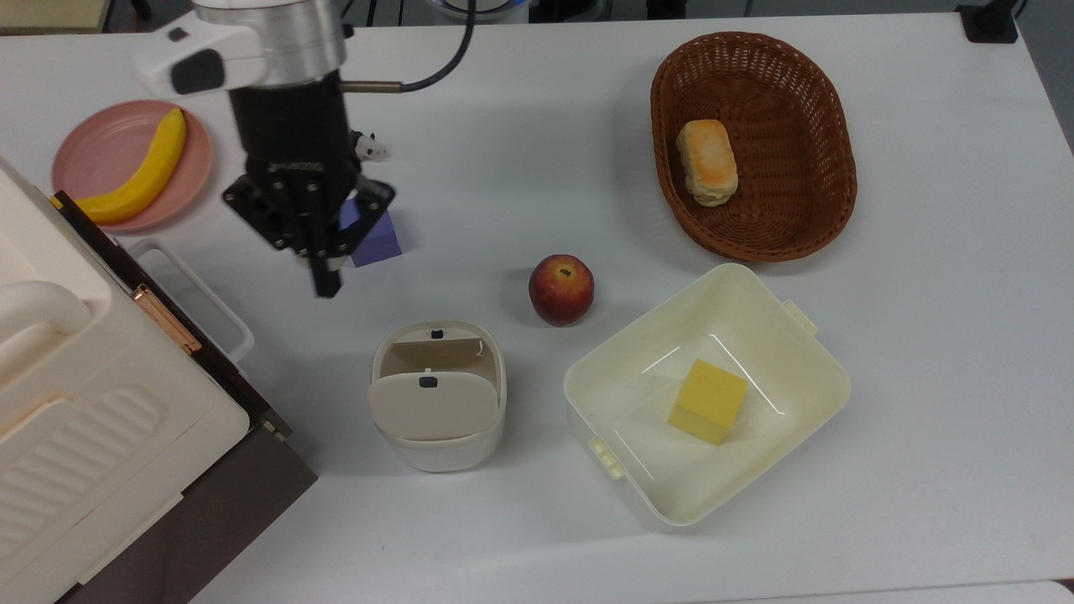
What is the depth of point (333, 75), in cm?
51.2
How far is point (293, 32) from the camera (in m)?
0.449
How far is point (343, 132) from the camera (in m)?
0.516
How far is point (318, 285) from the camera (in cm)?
58.9
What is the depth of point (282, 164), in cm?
49.9
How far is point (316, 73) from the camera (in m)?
0.471
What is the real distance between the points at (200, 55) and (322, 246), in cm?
16.7
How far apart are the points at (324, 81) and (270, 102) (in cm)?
5.0
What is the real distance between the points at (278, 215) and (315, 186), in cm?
7.1
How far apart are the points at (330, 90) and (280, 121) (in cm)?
3.8
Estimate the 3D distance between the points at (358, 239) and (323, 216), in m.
0.031
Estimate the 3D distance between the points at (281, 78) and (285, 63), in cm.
1.0
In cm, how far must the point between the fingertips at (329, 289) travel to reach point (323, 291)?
1.0
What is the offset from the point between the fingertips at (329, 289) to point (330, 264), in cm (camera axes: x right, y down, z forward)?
0.7, -1.9, -2.4
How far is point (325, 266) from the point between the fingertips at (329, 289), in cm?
3.3
